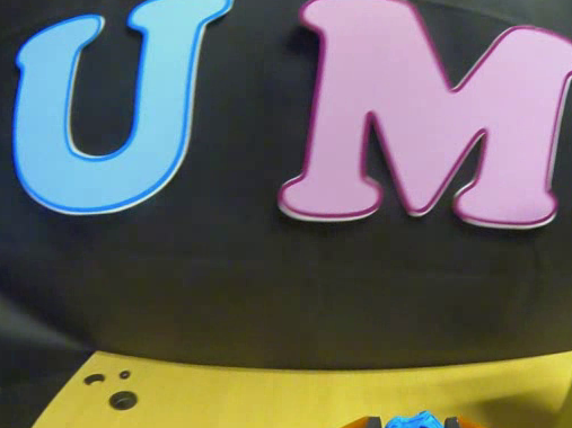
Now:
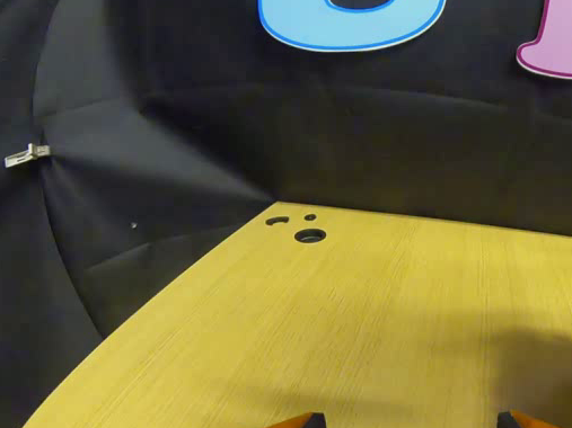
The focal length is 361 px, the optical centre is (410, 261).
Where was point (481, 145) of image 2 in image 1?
[262, 302]
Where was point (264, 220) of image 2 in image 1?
[83, 378]
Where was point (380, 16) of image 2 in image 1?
[121, 164]
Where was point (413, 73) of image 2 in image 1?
[173, 229]
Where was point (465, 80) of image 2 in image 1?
[228, 233]
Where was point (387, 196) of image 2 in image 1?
[185, 354]
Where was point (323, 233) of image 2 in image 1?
[135, 397]
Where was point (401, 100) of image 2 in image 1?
[167, 260]
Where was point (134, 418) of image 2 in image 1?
out of view
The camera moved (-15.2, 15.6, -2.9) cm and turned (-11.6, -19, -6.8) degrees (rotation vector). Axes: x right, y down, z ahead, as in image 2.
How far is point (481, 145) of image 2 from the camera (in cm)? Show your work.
In image 1: (262, 302)
Lens distortion: too large to triangulate
Depth ≈ 53.3 cm
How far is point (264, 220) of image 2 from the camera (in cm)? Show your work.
In image 1: (83, 378)
Lens distortion: too large to triangulate
Depth ≈ 63.2 cm
